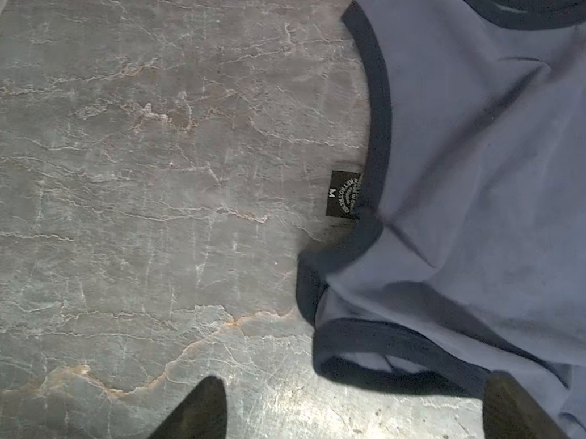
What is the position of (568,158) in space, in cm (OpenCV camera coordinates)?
(19.6, -4.0, 24.0)

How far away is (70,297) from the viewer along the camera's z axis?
0.926ft

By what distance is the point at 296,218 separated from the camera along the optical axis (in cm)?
26.5

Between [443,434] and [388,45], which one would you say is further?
[388,45]

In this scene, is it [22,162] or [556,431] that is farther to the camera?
[22,162]

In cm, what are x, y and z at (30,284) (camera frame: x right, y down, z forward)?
(-16.9, 3.9, 28.6)

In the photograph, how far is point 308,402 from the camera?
25.6 centimetres

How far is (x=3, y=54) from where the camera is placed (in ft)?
0.993

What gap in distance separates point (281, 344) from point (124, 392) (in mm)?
103

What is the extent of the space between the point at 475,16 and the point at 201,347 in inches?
11.49

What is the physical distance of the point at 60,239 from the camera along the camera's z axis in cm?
28.6

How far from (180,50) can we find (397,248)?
0.204m

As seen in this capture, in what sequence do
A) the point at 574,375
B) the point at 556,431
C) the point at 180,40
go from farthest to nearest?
the point at 180,40, the point at 574,375, the point at 556,431

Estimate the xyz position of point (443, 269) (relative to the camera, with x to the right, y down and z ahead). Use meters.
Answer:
(0.103, 0.031, 0.248)

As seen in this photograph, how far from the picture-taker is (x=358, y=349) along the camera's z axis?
245mm

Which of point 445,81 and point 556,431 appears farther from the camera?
point 445,81

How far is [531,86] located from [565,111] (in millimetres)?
29

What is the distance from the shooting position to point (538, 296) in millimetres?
237

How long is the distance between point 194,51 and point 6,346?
0.722 ft

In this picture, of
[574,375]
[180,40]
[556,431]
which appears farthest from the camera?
[180,40]

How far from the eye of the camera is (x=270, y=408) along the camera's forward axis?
0.852 feet

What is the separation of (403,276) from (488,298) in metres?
0.059

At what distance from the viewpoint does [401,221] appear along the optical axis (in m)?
0.254
